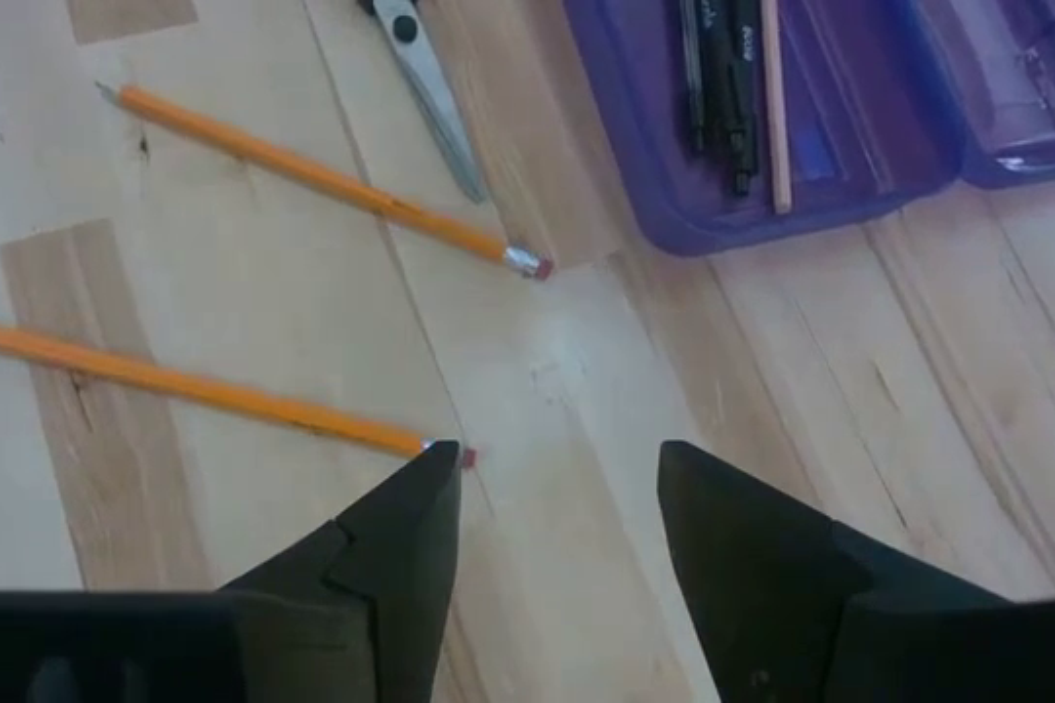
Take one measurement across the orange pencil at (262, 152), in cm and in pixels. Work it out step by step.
Physical span ≈ 19.1 cm
Edge pixels: (96, 83), (549, 271)
Apparent span = √((549 − 96)² + (271 − 83)²) = 490 px
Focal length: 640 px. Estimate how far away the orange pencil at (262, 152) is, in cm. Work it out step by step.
Distance from the camera = focal length × physical span / apparent span = 640 × 19.1 / 490 = 24.9 cm
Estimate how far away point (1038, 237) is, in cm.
29.7
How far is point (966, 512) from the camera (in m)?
0.257
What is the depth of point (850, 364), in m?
0.265
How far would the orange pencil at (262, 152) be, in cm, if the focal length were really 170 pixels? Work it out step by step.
Distance from the camera = focal length × physical span / apparent span = 170 × 19.1 / 490 = 6.6 cm
